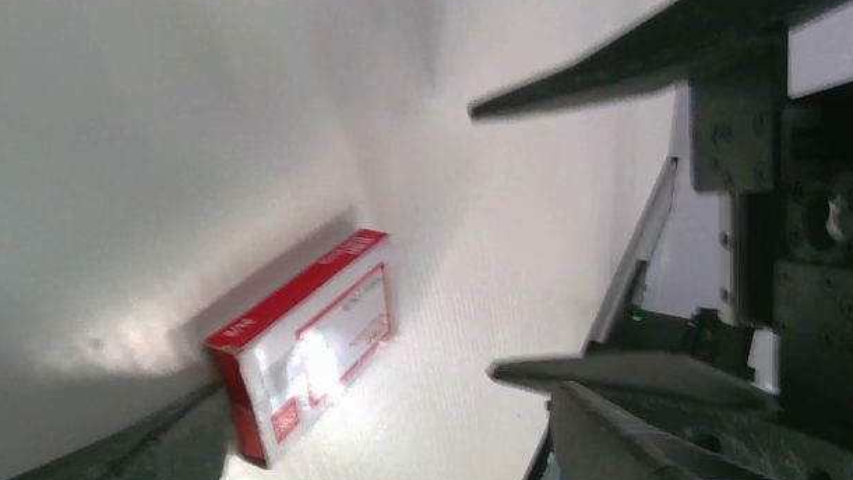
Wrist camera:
Should you shift left or right to be lined up with the red-and-white box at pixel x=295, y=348? -> left
The red-and-white box: how far in front of the fingers, along the direction the hand points? Use cm. Just the number. -> 1.2
